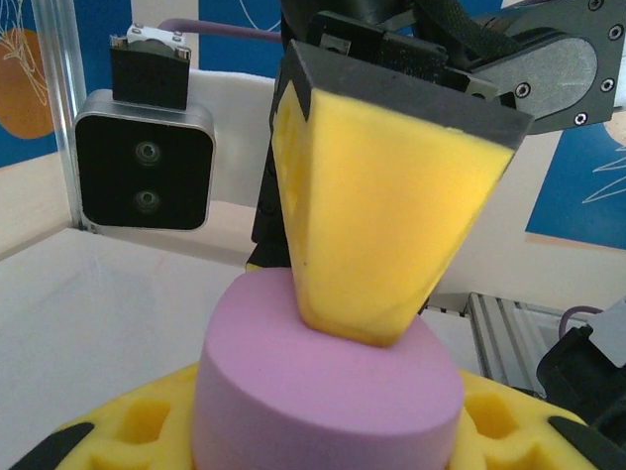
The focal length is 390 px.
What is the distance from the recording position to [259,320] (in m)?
0.062

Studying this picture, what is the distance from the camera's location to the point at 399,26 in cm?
17.1

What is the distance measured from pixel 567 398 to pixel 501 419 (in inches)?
12.41

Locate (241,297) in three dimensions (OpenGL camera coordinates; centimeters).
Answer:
(-1.2, -1.1, -6.7)

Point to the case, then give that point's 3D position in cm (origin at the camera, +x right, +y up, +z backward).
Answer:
[323,384], at (0.1, -2.0, -5.2)

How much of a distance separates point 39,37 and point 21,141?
16.4 centimetres

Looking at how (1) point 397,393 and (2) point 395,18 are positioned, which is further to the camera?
(2) point 395,18

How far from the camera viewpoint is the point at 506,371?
19.42 inches

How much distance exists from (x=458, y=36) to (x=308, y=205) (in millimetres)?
149

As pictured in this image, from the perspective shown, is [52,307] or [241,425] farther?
[52,307]

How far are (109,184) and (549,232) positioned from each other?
629mm

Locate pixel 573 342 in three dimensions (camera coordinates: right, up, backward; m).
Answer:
(0.221, -0.091, -0.327)

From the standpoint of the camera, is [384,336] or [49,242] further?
[49,242]

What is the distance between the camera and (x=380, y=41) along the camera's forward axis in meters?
0.111

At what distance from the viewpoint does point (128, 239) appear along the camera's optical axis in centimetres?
75.2

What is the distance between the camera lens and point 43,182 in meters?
0.663

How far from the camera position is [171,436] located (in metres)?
0.061

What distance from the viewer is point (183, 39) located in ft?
0.463
